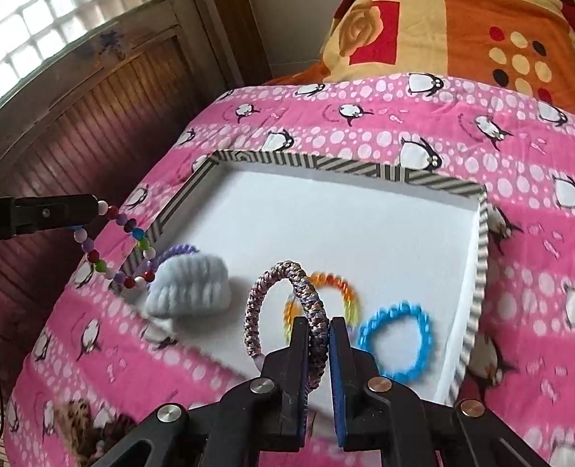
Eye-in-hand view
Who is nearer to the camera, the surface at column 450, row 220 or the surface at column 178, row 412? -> surface at column 178, row 412
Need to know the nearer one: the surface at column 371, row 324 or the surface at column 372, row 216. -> surface at column 371, row 324
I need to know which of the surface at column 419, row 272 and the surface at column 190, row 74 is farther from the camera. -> surface at column 190, row 74
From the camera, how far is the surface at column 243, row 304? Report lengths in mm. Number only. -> 263
